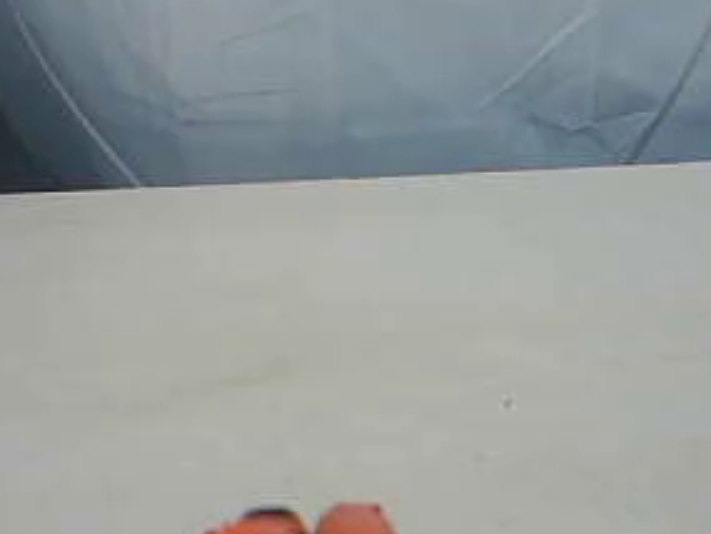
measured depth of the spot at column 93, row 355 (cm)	51.7
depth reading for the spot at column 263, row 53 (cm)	70.5
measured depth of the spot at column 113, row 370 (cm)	50.6
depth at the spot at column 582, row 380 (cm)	49.4
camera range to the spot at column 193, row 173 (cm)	74.3
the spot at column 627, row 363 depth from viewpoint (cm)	50.4
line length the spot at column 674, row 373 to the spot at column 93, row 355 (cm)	23.9
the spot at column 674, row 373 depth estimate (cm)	49.6
